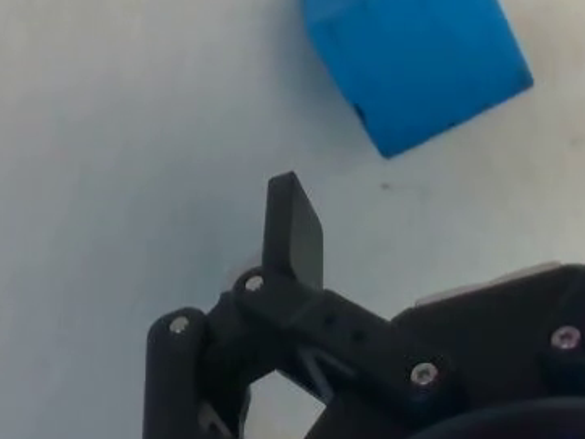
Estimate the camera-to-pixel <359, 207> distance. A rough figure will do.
It's roughly 36 cm from the lens.
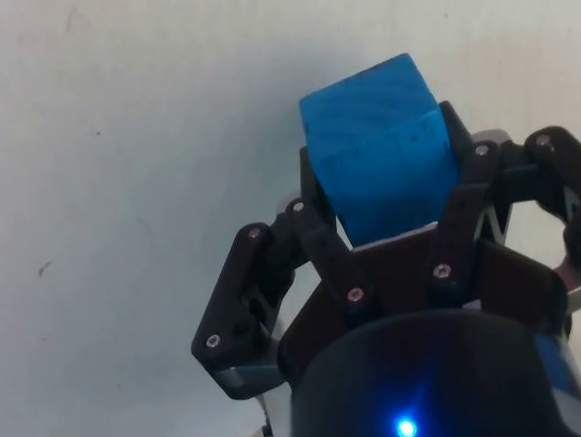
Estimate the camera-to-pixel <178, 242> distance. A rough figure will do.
It's roughly 40 cm from the lens.
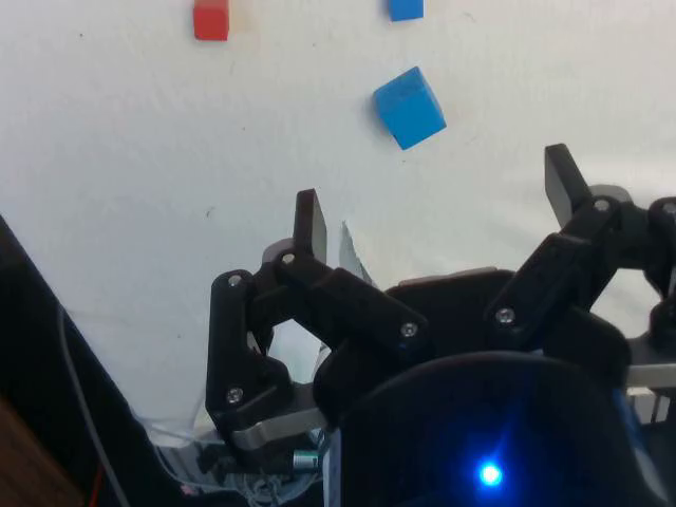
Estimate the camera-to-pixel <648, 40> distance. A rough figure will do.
It's roughly 63 cm from the lens.
